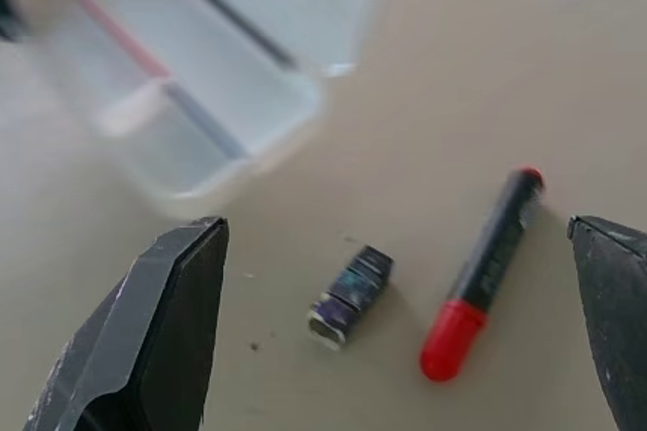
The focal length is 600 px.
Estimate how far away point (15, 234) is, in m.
0.26
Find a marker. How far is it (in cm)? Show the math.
Pixel: (462, 317)
Opposite edges: (466, 265), (500, 282)
Span in the image = sqrt((500 - 466)**2 + (282 - 265)**2) = 38 px
Actual span ~ 1.6 cm
Distance = focal length * actual span / span in the image = 600 * 1.6 / 38 = 25.3 cm
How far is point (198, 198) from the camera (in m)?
0.27
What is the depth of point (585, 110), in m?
0.35
